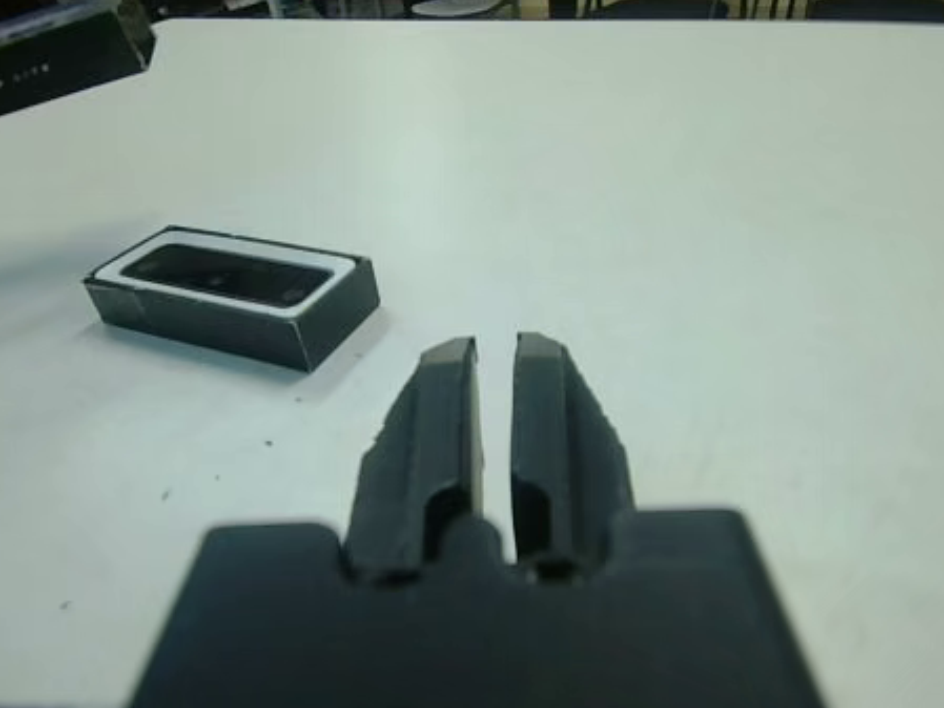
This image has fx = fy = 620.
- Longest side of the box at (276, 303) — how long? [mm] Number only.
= 109
